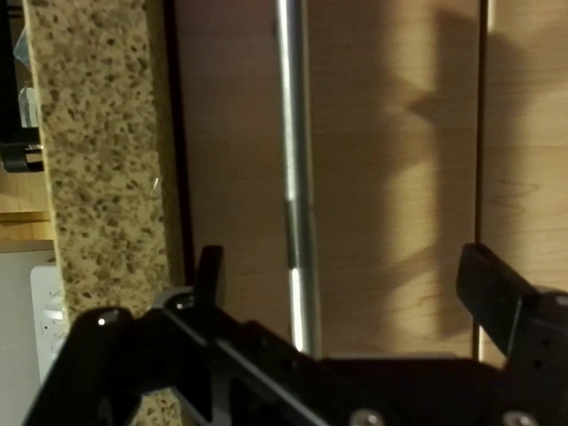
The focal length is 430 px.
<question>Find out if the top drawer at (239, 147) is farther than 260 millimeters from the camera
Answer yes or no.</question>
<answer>No.</answer>
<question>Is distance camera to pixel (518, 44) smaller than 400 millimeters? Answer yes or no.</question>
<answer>Yes.</answer>
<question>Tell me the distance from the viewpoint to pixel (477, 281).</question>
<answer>About 150 millimeters.</answer>
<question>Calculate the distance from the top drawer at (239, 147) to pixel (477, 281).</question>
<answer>About 101 millimeters.</answer>
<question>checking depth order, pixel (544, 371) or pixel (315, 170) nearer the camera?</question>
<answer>Pixel (544, 371).</answer>
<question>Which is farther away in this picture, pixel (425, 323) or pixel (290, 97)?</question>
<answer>Pixel (425, 323).</answer>
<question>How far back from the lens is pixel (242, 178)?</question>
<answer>About 179 millimeters.</answer>
